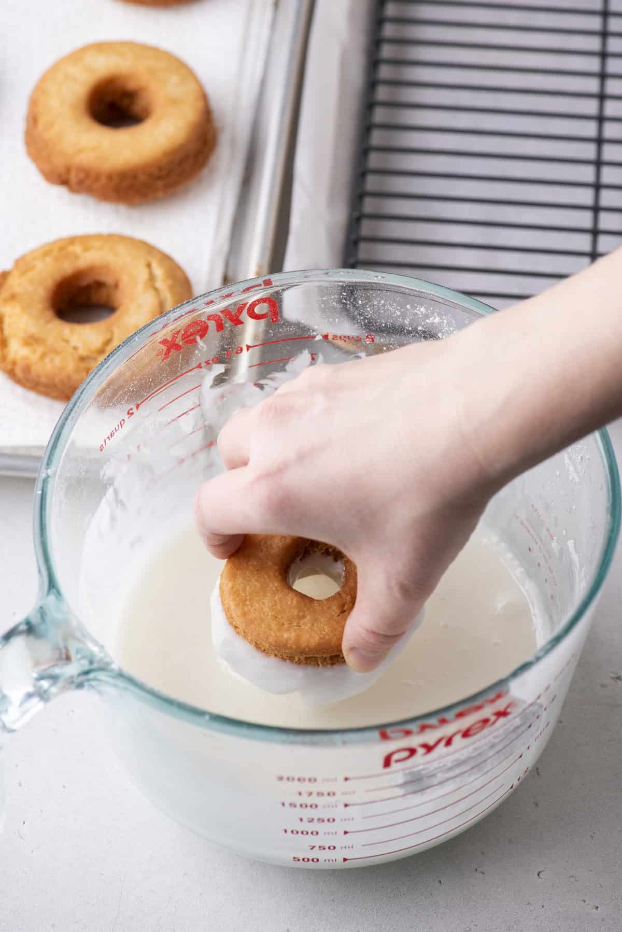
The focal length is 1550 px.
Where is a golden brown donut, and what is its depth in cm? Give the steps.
Location: (110, 101)
Endpoints: (28, 118), (214, 129)
Size in pixels = sqrt((214 - 28)**2 + (129 - 118)**2) = 186 px
Physical size ~ 7.8 cm
Distance = focal length * physical size / size in pixels = 1550 * 7.8 / 186 = 65.0 cm
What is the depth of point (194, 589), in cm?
47.5
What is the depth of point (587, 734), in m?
0.483
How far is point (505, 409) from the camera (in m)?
0.328
